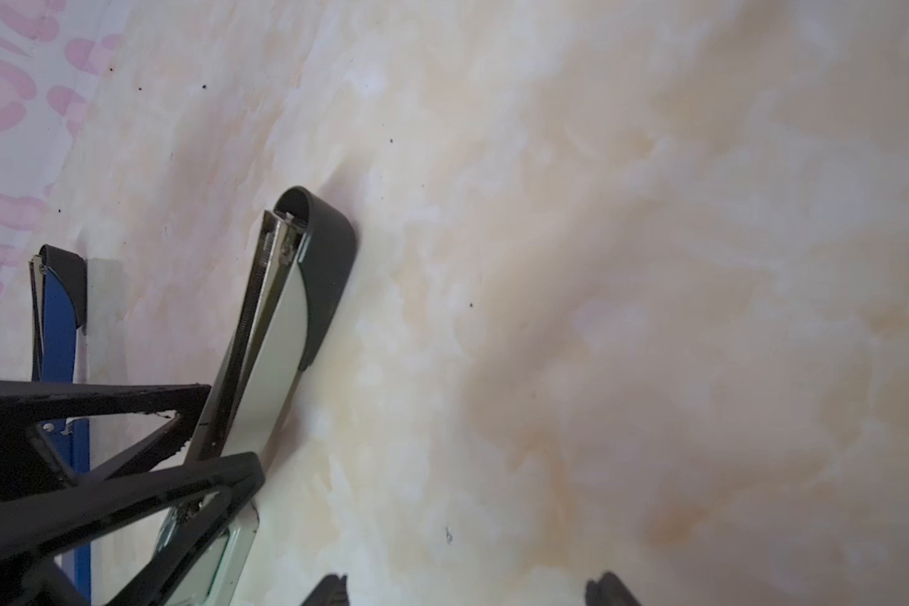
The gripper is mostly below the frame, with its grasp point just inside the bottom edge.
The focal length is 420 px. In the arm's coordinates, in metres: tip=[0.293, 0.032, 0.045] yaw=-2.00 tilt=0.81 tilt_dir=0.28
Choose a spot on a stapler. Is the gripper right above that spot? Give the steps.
Stapler: at (284, 307)
Where the gripper would land: (530, 552)
Offset right in the image ≈ -0.089 m
Offset up in the image ≈ 0.077 m
Image right, in the arm's axes = (cos(yaw), sin(yaw)) = (cos(-2.00), sin(-2.00)) = (-0.416, -0.909)
Image up, in the arm's axes = (-sin(yaw), cos(yaw)) = (0.909, -0.416)
Move = offset right × image right + offset up × image up = -0.089 × (-0.416, -0.909) + 0.077 × (0.909, -0.416) = (0.107, 0.049) m
Target = tip + move = (0.293, 0.032) + (0.107, 0.049) = (0.400, 0.081) m
Distance to move = √(0.107² + 0.049²) = 0.118 m
Lined up (within 0.02 m)? 0.118 ≥ 0.02, so no
